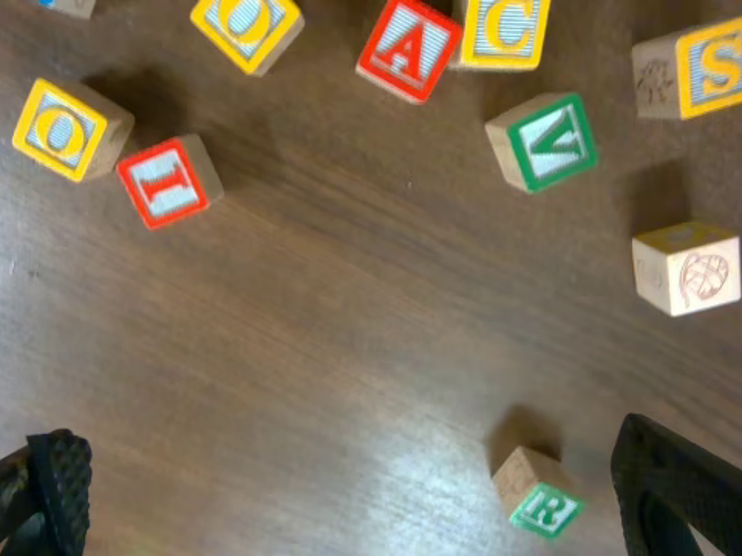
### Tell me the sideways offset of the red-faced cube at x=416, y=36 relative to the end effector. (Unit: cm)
Right 3.0 cm.

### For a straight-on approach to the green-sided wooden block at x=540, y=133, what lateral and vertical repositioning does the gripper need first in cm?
Right 8.1 cm, then up 3.7 cm.

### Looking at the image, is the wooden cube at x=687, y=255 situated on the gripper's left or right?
Right.

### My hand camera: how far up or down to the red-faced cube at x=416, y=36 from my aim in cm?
Up 7.1 cm.

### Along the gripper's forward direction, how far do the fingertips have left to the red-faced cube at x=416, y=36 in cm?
13.6 cm.

